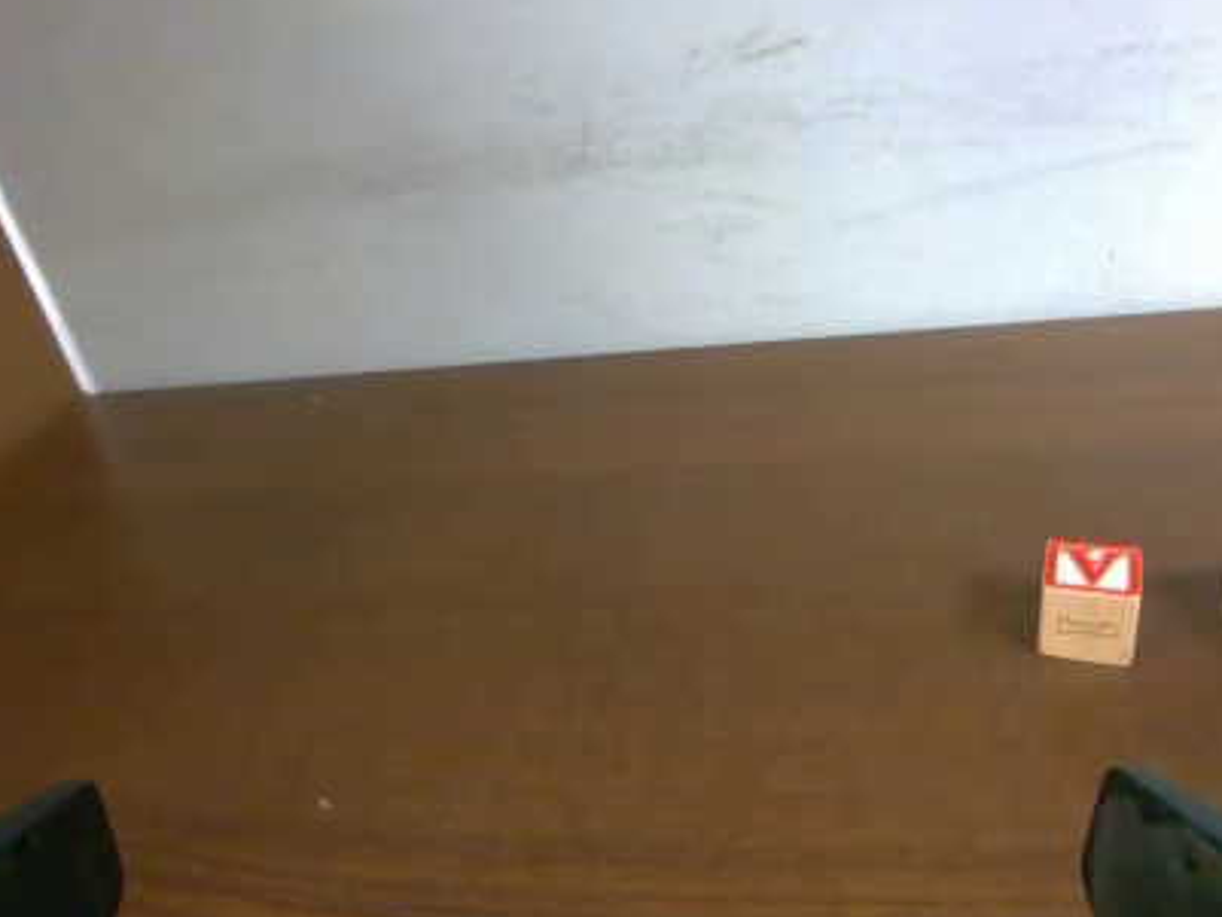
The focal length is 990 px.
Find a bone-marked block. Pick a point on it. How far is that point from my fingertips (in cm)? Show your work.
Where the fingertips would meet: at (599, 827), depth ≈ 9.5 cm
Bone-marked block: at (1089, 571), depth ≈ 33.6 cm
Forward = object depth − fingertip depth = 33.6 − 9.5 = 24.1 cm
Right of the fingertips ≈ 16.4 cm
Down from the fingertips ≈ -0.2 cm
Total distance = √(forward² + right² + down²) = √(24.1² + 16.4² + (-0.2)²) = 29.2 cm
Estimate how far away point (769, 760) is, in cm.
32.6
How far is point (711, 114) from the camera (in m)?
0.563
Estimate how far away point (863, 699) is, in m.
0.345
